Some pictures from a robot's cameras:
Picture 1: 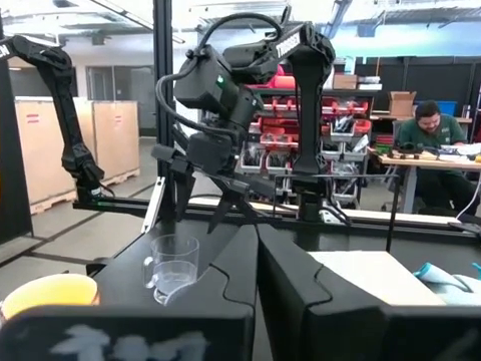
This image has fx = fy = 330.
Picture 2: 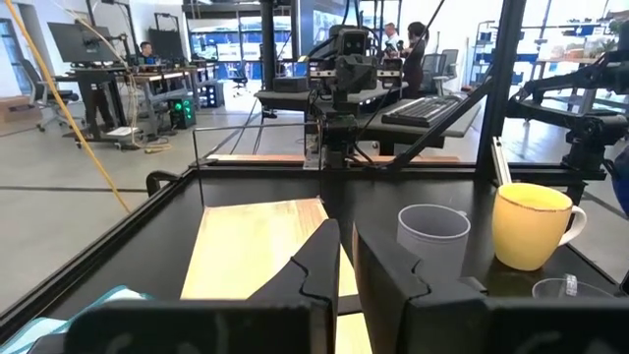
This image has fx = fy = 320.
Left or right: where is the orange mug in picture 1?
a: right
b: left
b
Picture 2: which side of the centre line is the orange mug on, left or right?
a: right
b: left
a
